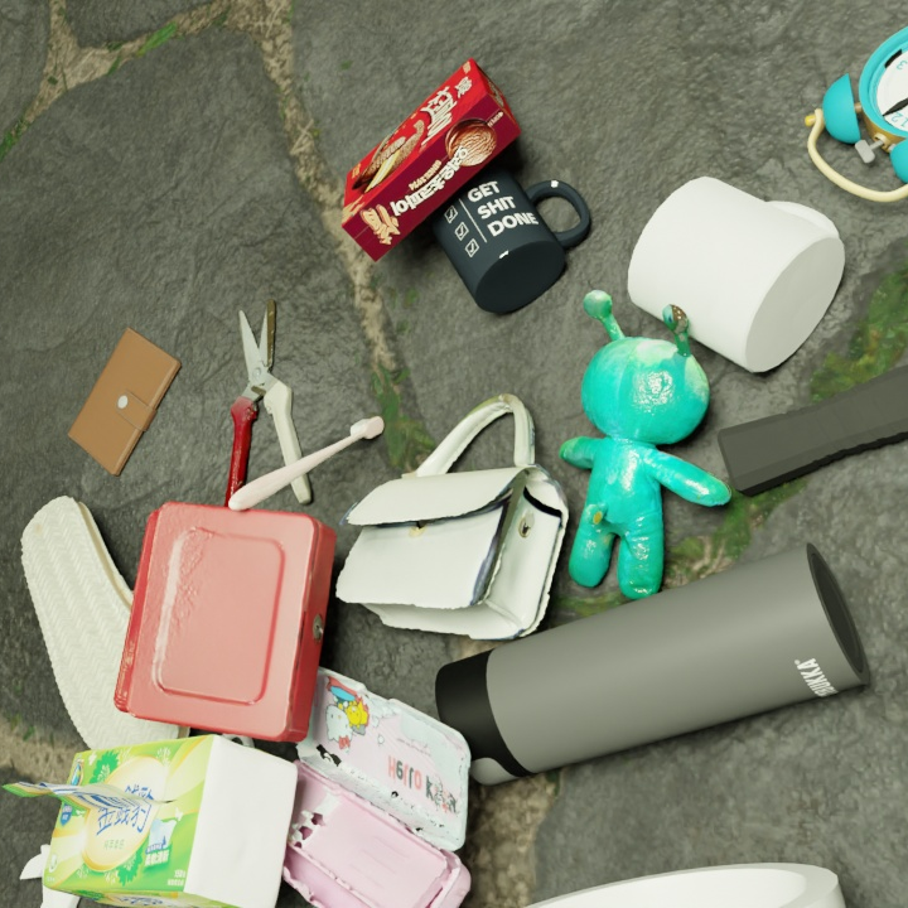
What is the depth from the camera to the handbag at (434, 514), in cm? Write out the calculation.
Edge pixels: (499, 394), (499, 640)
Physical size across the line of sight ~ 16.8 cm
Size in the image = 640 - 394 = 246 px
Focal length ~ 1160 px
Depth = focal length * physical size / size in the image = 1160 * 16.8 / 246 = 79.2 cm
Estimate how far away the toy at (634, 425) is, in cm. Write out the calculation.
Edge pixels: (607, 293), (632, 600)
Physical size across the line of sight ~ 19.5 cm
Size in the image = sqrt((632 - 607)**2 + (600 - 293)**2) = 308 px
Depth = focal length * physical size / size in the image = 1160 * 19.5 / 308 = 73.4 cm
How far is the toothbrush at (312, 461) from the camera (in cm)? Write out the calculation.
Edge pixels: (229, 507), (383, 421)
Physical size across the line of sight ~ 12.8 cm
Size in the image = sqrt((383 - 229)**2 + (507 - 421)**2) = 176 px
Depth = focal length * physical size / size in the image = 1160 * 12.8 / 176 = 84.4 cm
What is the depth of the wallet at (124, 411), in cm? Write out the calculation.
Edge pixels: (156, 345), (92, 458)
Physical size across the line of sight ~ 12.1 cm
Size in the image = sqrt((156 - 92)**2 + (458 - 345)**2) = 130 px
Depth = focal length * physical size / size in the image = 1160 * 12.1 / 130 = 108.0 cm
